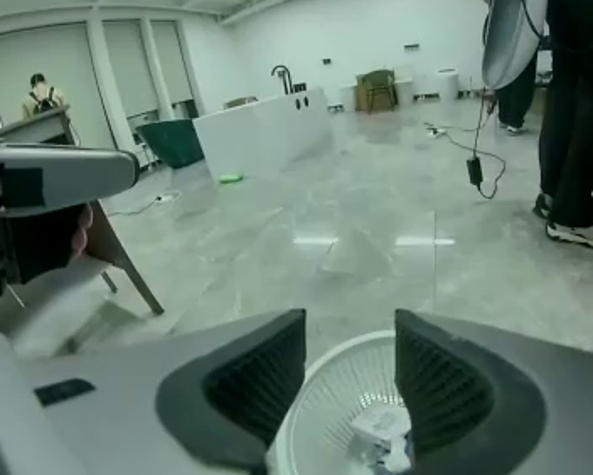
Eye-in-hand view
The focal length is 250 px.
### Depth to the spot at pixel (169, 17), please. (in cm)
It's 353.5 cm away.

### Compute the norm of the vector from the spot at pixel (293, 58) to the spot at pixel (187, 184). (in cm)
Around 393.9 cm.

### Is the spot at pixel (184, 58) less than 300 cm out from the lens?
No

